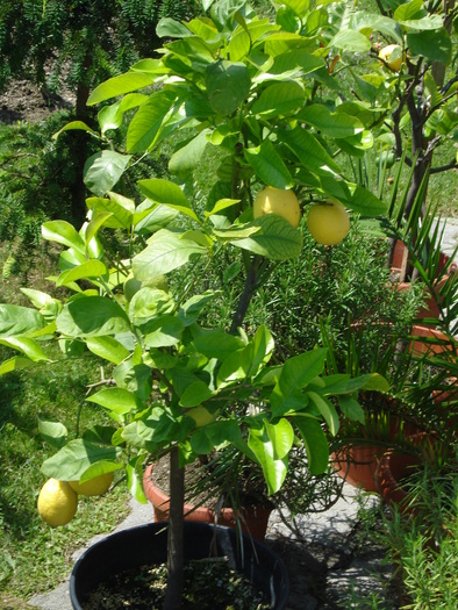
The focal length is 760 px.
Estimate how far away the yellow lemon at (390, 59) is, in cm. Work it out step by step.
Edges: (393, 44), (393, 71)
Physical size: about 9.9 cm
Size in pixels = 71 - 44 = 27 px
Distance = focal length * physical size / size in pixels = 760 * 9.9 / 27 = 278.7 cm
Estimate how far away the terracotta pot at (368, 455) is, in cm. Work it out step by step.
Edges: (340, 477), (418, 429)
Physical size: about 30.9 cm
Size in pixels = sqrt((418 - 340)^2 + (477 - 429)^2) = 92 px
Distance = focal length * physical size / size in pixels = 760 * 30.9 / 92 = 255.3 cm
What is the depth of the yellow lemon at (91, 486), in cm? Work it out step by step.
Edges: (70, 487), (113, 476)
Physical size: about 10.0 cm
Size in pixels = sqrt((113 - 70)^2 + (487 - 476)^2) = 44 px
Distance = focal length * physical size / size in pixels = 760 * 10.0 / 44 = 172.7 cm
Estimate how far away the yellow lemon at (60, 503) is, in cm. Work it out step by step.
Edges: (52, 478), (52, 528)
Physical size: about 11.4 cm
Size in pixels = 528 - 478 = 50 px
Distance = focal length * physical size / size in pixels = 760 * 11.4 / 50 = 173.3 cm
